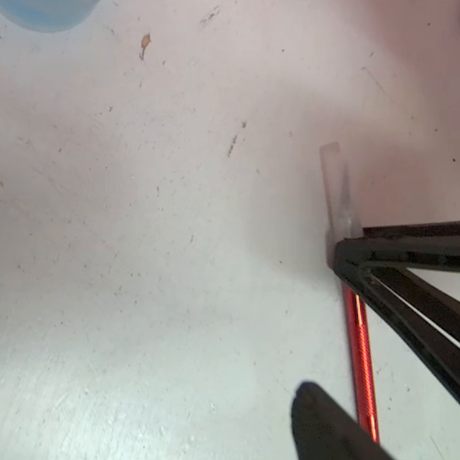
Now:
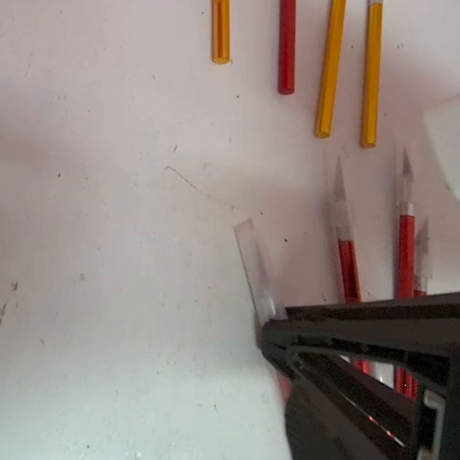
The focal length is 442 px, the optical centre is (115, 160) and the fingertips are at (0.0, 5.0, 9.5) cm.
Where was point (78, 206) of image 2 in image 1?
[293, 79]
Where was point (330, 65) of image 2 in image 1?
out of view
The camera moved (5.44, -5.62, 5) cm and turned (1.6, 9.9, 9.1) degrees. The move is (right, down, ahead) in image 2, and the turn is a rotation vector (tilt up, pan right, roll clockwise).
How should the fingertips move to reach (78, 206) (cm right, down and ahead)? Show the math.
Same point in image 1: (293, 79)
Lens distortion: small
Without the rotation = (293, 79) rotated by (-1.6, -9.9, -9.1) degrees = (196, 76)
Disparity in y = 76 − 206 = -130 px
Pixels from centre = 76 − 160 = -84 px
Depth = (focal length × move down − pixels from centre × move ahead) ÷ disparity = (442 × (-5.62) − (-84) × 5) ÷ (-130) = (-2484.04 − (-420)) ÷ (-130) = -2064.04 ÷ (-130) = 15.9 cm
Right of the camera = (x − centre x) × depth ÷ focal length = (78 − 115) × 15.9 ÷ 442 = -1.3 cm
Down from the camera = (y − centre y) × depth ÷ focal length = (206 − 160) × 15.9 ÷ 442 = 1.7 cm
From the fingertips = (right, down, depth) − fingertips = (-1.3, 1.7, 15.9) − (0.0, 5.0, 9.5) = (-1.3, -3.3, 6.4) cm
Between the fingers? no
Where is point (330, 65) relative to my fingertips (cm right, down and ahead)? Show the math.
Same point in image 1: out of view, so can't triangulate
Depth by eye ≈ 25.2 cm
Right of the camera ≈ 12.3 cm
Down from the camera ≈ -5.1 cm
From the fingertips = (right, down, depth) − fingertips = (12.3, -5.1, 25.2) − (0.0, 5.0, 9.5) = (12.3, -10.1, 15.7) cm
Between the fingers? no
